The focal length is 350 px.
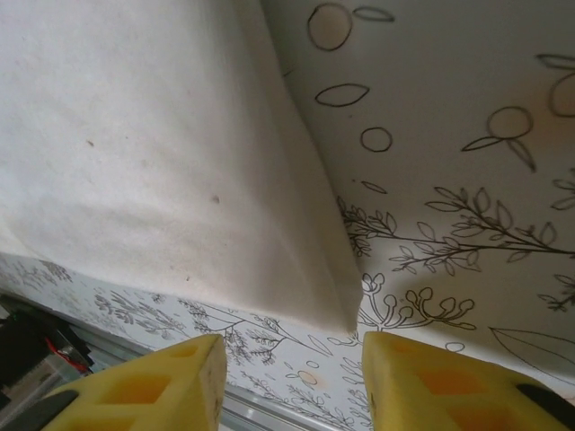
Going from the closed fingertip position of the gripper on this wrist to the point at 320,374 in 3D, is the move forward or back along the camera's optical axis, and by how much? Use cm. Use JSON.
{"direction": "forward", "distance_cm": 4.9}

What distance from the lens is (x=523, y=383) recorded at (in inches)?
2.48

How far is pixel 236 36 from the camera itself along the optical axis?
0.206ft

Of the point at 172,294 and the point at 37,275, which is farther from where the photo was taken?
the point at 37,275

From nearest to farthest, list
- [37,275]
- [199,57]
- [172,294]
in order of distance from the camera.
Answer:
1. [199,57]
2. [172,294]
3. [37,275]

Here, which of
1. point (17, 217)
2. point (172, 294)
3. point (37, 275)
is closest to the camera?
point (172, 294)

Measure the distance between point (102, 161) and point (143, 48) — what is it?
0.046 meters

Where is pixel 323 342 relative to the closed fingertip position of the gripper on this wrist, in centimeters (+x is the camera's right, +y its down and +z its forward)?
(1.1, 1.0, 3.3)

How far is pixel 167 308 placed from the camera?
0.609 ft

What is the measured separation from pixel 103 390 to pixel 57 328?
382 mm

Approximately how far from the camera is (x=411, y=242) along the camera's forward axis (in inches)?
3.17

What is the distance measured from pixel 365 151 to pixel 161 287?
87mm

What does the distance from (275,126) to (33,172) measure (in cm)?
11.8

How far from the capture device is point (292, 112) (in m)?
0.073

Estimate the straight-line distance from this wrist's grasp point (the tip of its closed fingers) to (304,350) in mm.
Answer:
47

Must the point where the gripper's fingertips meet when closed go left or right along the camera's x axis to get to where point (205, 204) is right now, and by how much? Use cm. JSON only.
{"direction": "left", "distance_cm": 2.3}

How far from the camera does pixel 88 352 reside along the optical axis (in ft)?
1.263

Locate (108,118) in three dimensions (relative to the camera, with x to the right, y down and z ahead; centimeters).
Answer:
(-4.8, -2.6, 9.2)

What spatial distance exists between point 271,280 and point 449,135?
0.178 feet

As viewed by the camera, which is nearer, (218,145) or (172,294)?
(218,145)

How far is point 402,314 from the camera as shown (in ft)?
0.317

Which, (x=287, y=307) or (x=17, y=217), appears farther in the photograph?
(x=17, y=217)

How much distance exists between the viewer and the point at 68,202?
0.133m

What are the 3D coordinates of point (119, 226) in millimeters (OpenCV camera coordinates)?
(-59, 4, 121)

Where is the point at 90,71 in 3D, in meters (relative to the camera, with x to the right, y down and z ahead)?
(-0.049, -0.035, 0.085)

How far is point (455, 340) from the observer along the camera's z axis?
0.302 feet

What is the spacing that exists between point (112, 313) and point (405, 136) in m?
0.249
